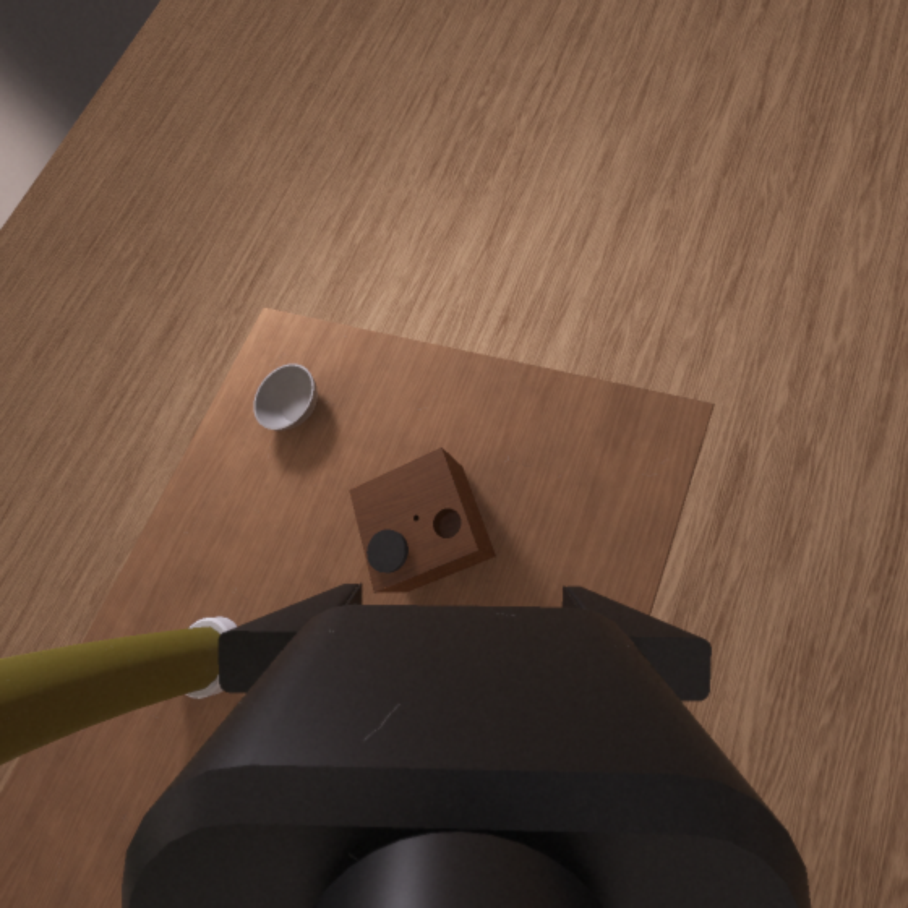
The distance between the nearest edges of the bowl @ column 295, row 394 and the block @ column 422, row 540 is 16.1 centimetres.
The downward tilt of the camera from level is 64 degrees.
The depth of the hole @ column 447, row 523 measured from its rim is 1.9 centimetres.
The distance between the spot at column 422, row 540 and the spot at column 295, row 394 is 33.7 centimetres.
